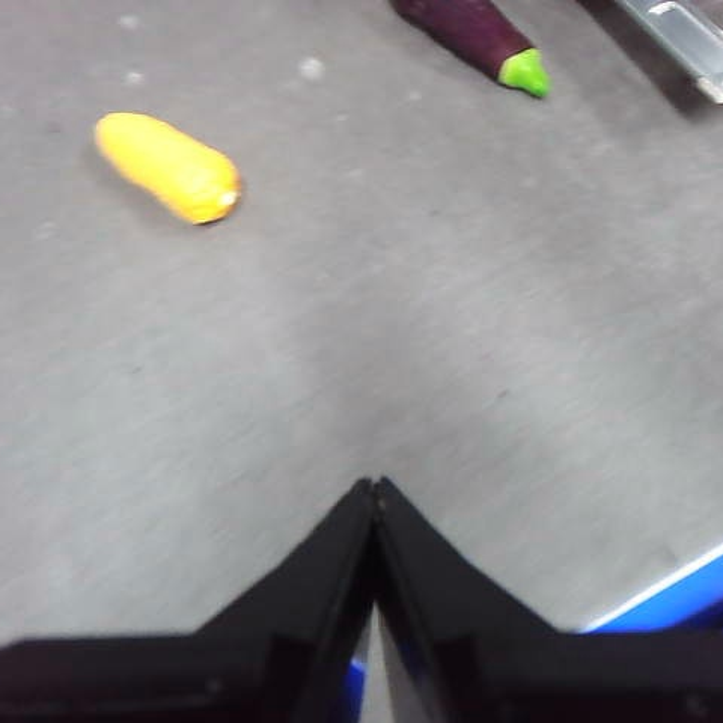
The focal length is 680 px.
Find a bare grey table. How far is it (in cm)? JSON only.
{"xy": [332, 332], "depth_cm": 42.4}
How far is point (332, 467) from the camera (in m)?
0.389
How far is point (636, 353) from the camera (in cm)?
38.4
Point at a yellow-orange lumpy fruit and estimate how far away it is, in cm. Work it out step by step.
Position in the image: (167, 167)
Opposite edges: (150, 193), (184, 132)
Size in pixels = √((184 - 150)² + (193 - 132)²) = 70 px
True size ≈ 4.7 cm
Distance = focal length × true size / size in pixels = 680 × 4.7 / 70 = 45.7 cm
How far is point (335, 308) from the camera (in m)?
0.431
